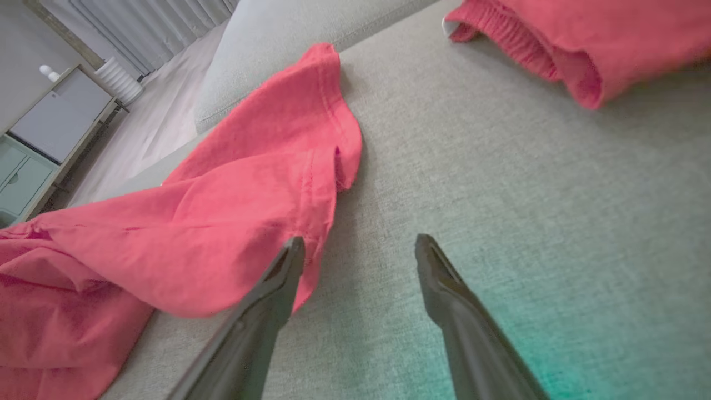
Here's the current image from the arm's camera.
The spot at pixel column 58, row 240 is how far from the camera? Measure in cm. approximately 14.2 cm
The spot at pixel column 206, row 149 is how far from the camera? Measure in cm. approximately 19.1 cm
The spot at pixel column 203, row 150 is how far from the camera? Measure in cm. approximately 19.0 cm
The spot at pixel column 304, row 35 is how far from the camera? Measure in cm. approximately 43.6 cm
